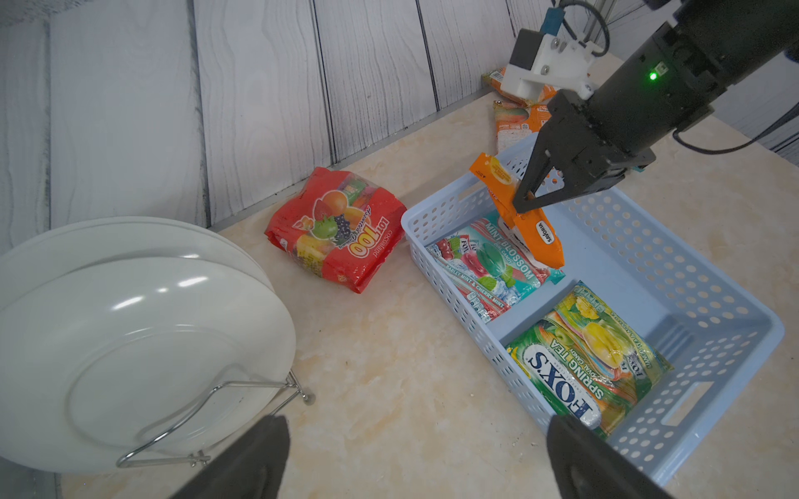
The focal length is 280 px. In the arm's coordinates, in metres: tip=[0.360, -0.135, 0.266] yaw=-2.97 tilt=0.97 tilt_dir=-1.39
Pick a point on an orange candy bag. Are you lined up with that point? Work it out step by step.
Orange candy bag: pixel (531, 226)
Spot straight below the gripper: (412, 424)
Gap right in the picture ≈ 0.125 m
Gap up in the picture ≈ 0.166 m
Picture right, in the arm's axes = (cos(yaw), sin(yaw)) = (cos(-2.97), sin(-2.97)) = (-0.985, -0.171)
Picture up, in the arm's axes = (-sin(yaw), cos(yaw)) = (0.171, -0.985)
Move = gap right * picture right + gap up * picture up = 0.125 * (-0.985, -0.171) + 0.166 * (0.171, -0.985) = (-0.095, -0.185) m
Target = tip + move = (0.360, -0.135) + (-0.095, -0.185) = (0.265, -0.320) m
Distance to move = sqrt((-0.095)^2 + (-0.185)^2) = 0.208 m
Lined up (within 0.02 m)? 0.208 >= 0.02, so no
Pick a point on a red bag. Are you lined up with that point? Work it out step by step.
Red bag: pixel (337, 227)
Spot straight below the gripper: (412, 424)
Gap right in the picture ≈ -0.096 m
Gap up in the picture ≈ 0.215 m
Picture right, in the arm's axes = (cos(yaw), sin(yaw)) = (cos(-2.97), sin(-2.97)) = (-0.985, -0.171)
Picture up, in the arm's axes = (-sin(yaw), cos(yaw)) = (0.171, -0.985)
Move = gap right * picture right + gap up * picture up = -0.096 * (-0.985, -0.171) + 0.215 * (0.171, -0.985) = (0.131, -0.195) m
Target = tip + move = (0.360, -0.135) + (0.131, -0.195) = (0.491, -0.330) m
Distance to move = sqrt(0.131^2 + (-0.195)^2) = 0.235 m
Lined up (within 0.02 m)? 0.235 >= 0.02, so no
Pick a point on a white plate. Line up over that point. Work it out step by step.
White plate: pixel (123, 338)
Spot straight below the gripper: (412, 424)
Gap right in the picture ≈ -0.189 m
Gap up in the picture ≈ 0.047 m
Picture right, in the arm's axes = (cos(yaw), sin(yaw)) = (cos(-2.97), sin(-2.97)) = (-0.985, -0.171)
Picture up, in the arm's axes = (-sin(yaw), cos(yaw)) = (0.171, -0.985)
Move = gap right * picture right + gap up * picture up = -0.189 * (-0.985, -0.171) + 0.047 * (0.171, -0.985) = (0.194, -0.014) m
Target = tip + move = (0.360, -0.135) + (0.194, -0.014) = (0.554, -0.149) m
Distance to move = sqrt(0.194^2 + (-0.014)^2) = 0.195 m
Lined up before moving (within 0.02 m)? 0.195 >= 0.02, so no
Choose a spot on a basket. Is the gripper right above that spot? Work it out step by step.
Basket: pixel (717, 333)
Spot straight below the gripper: (412, 424)
Gap right in the picture ≈ 0.354 m
Gap up in the picture ≈ 0.083 m
Picture right, in the arm's axes = (cos(yaw), sin(yaw)) = (cos(-2.97), sin(-2.97)) = (-0.985, -0.171)
Picture up, in the arm's axes = (-sin(yaw), cos(yaw)) = (0.171, -0.985)
Move = gap right * picture right + gap up * picture up = 0.354 * (-0.985, -0.171) + 0.083 * (0.171, -0.985) = (-0.334, -0.142) m
Target = tip + move = (0.360, -0.135) + (-0.334, -0.142) = (0.026, -0.277) m
Distance to move = sqrt((-0.334)^2 + (-0.142)^2) = 0.363 m
Lined up (within 0.02 m)? 0.363 >= 0.02, so no
